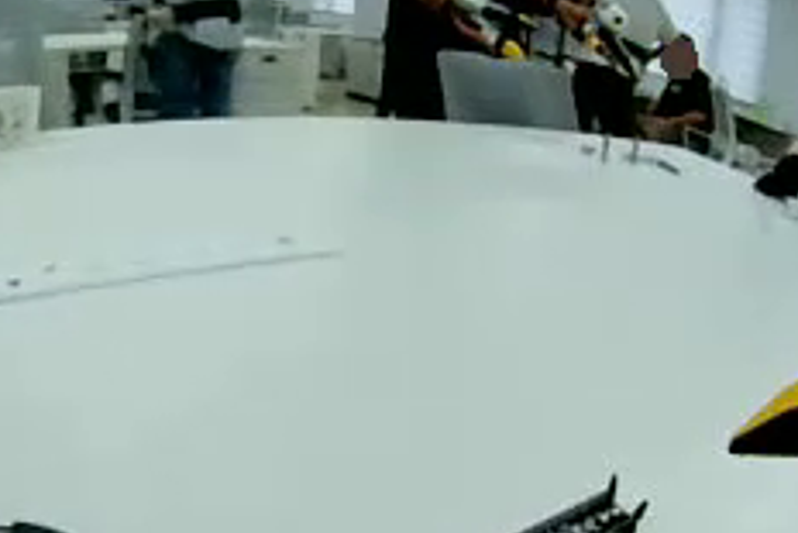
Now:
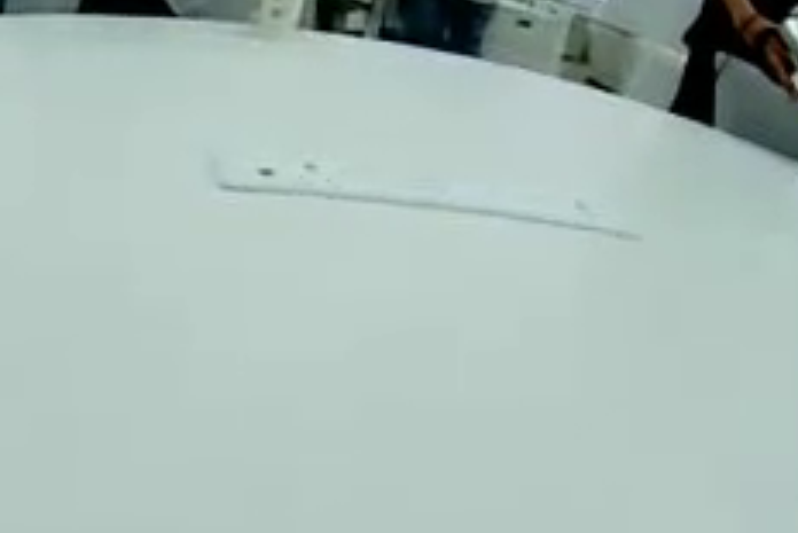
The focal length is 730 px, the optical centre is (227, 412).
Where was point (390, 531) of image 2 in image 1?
[124, 523]
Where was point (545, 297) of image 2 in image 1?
[247, 328]
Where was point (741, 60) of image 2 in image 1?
[462, 53]
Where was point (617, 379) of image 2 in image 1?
[306, 377]
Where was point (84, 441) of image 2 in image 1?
out of view
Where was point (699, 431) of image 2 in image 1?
[381, 398]
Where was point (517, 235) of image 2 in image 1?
[227, 282]
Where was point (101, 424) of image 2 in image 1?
out of view
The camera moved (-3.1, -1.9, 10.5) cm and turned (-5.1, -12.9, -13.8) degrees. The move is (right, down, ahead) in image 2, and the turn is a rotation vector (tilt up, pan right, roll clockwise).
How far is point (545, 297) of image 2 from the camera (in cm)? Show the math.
Same point in image 1: (247, 328)
Lens distortion: too large to triangulate
Estimated depth ≈ 35.6 cm
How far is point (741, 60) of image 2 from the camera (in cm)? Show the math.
Same point in image 1: (462, 53)
Lens distortion: too large to triangulate
Estimated depth ≈ 100.2 cm
